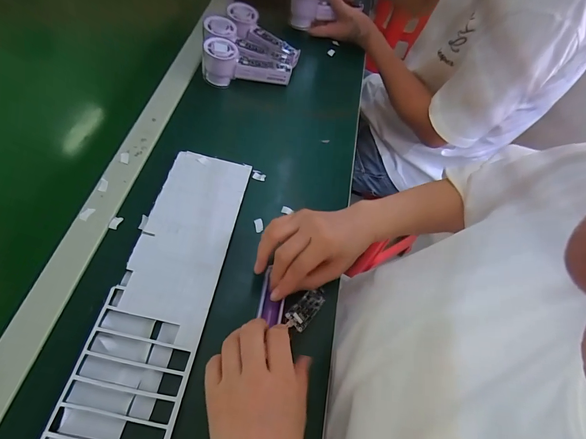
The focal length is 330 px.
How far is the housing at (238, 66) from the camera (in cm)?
57.8
